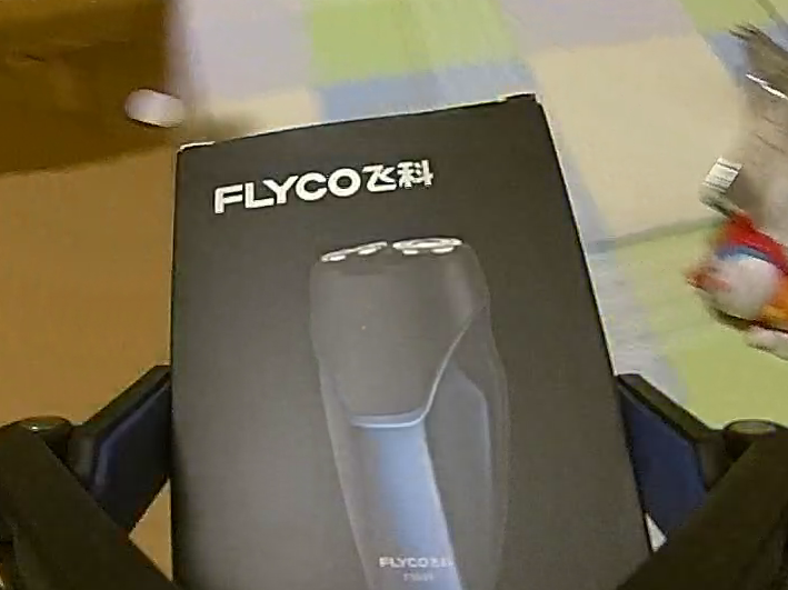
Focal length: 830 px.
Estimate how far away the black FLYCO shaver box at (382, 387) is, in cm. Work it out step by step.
Real size ≈ 7.2 cm
Opposite edges: (175, 417), (607, 356)
Size in the image = √((607 - 175)² + (417 - 356)²) = 436 px
Depth = focal length × real size / size in the image = 830 × 7.2 / 436 = 13.7 cm
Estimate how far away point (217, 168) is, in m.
0.159
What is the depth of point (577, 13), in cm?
60.8
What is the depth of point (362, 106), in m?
0.532
